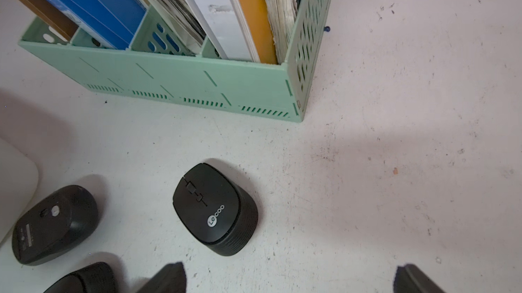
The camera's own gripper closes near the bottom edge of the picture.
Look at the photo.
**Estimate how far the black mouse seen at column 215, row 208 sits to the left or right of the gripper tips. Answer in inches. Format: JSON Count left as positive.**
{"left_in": 3}

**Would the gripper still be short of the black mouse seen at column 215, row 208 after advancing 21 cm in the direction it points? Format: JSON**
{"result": false}

